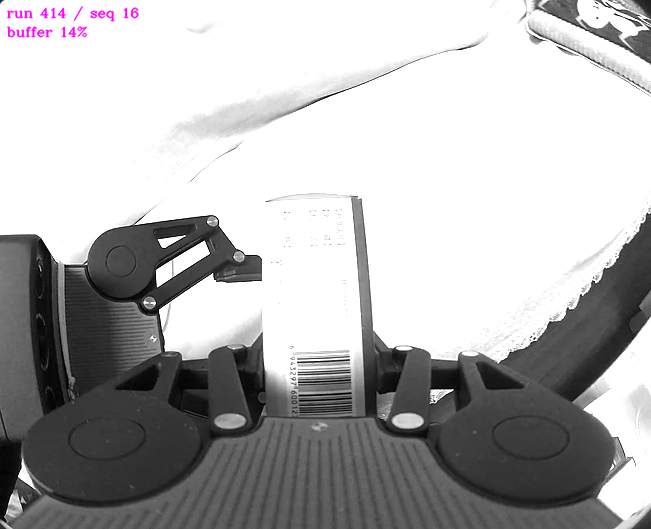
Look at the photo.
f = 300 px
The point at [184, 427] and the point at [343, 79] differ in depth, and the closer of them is the point at [184, 427].
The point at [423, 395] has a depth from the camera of 6.5 cm.
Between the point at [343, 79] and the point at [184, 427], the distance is 74.8 cm.
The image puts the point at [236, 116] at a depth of 63.3 cm.
